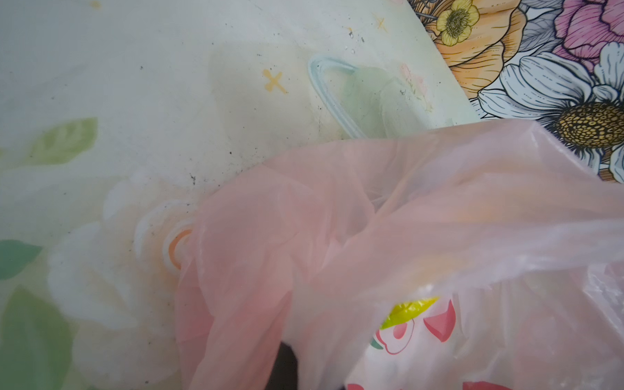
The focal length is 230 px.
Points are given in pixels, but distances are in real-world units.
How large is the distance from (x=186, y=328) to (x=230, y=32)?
0.611 feet

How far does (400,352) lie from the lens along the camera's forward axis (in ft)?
0.677

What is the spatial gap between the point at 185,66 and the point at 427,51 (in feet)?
1.258

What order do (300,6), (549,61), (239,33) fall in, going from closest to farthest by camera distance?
(239,33), (300,6), (549,61)

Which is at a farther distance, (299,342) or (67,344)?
(67,344)

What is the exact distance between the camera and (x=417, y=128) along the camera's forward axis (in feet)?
0.988

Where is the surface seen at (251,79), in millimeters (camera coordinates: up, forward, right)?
(82, 173, -46)

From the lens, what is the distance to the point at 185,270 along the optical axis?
0.411 feet

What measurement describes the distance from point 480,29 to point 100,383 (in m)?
0.548

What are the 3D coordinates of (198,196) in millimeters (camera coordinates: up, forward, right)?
(-1, 136, -67)

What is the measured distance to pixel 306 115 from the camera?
7.76 inches

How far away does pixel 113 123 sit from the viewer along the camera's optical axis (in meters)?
0.118

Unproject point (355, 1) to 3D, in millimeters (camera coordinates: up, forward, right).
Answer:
(224, 280, 53)

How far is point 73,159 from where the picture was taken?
107 millimetres

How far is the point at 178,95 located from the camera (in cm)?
14.0

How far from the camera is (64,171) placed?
0.105 m

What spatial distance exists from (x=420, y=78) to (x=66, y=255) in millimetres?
404

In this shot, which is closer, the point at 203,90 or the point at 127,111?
the point at 127,111

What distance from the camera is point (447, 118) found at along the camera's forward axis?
1.188ft

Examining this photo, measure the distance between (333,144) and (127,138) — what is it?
0.458 feet

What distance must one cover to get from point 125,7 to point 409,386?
12.99 inches

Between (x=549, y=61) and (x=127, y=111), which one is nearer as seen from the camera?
(x=127, y=111)

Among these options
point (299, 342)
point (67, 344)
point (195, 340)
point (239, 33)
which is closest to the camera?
point (299, 342)
